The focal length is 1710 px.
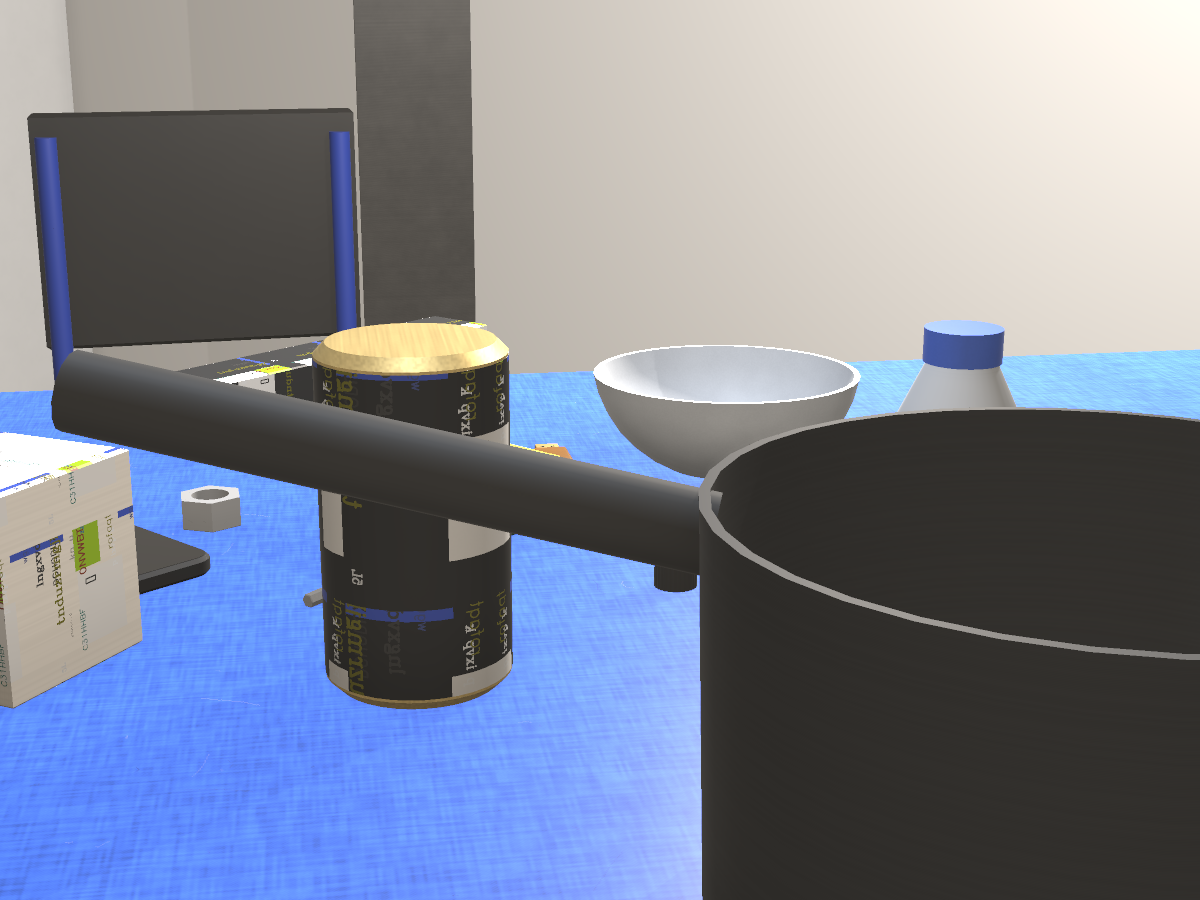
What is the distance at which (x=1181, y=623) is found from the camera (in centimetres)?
51.3

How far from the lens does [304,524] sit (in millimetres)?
777

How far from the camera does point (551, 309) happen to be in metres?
3.670

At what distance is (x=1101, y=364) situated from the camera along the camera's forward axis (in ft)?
3.627

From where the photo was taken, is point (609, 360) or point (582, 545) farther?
point (609, 360)

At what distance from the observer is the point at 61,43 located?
4172 mm

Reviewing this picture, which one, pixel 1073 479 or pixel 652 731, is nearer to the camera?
pixel 1073 479

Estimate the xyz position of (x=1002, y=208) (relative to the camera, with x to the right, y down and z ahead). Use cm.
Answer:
(73.8, -44.3, 313.3)

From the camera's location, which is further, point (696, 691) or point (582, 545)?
point (696, 691)

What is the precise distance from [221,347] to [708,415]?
138.28 inches

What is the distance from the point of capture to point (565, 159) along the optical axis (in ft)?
11.706

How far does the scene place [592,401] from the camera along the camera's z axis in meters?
1.006

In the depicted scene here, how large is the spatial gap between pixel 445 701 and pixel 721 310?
2928 mm

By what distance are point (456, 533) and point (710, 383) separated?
381 millimetres

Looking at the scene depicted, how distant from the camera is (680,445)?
82.1 centimetres

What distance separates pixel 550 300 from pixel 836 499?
3.187 m

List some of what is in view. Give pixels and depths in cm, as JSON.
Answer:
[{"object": "nut", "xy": [211, 508], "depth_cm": 76.2}]

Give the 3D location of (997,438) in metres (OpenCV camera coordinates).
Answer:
(0.120, -0.003, 0.515)
